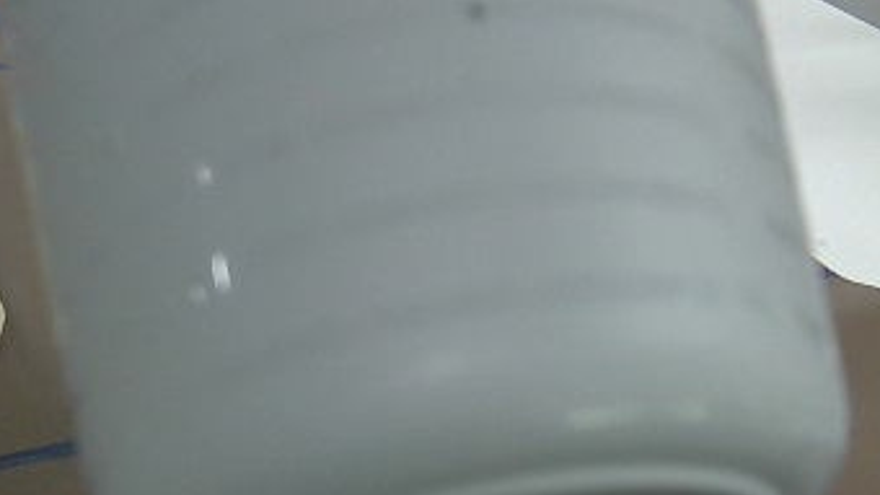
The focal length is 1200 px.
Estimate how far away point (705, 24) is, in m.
0.106
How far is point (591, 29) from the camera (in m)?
0.099
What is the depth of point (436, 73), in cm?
9.5
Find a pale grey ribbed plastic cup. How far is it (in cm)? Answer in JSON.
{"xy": [399, 172], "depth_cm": 9.3}
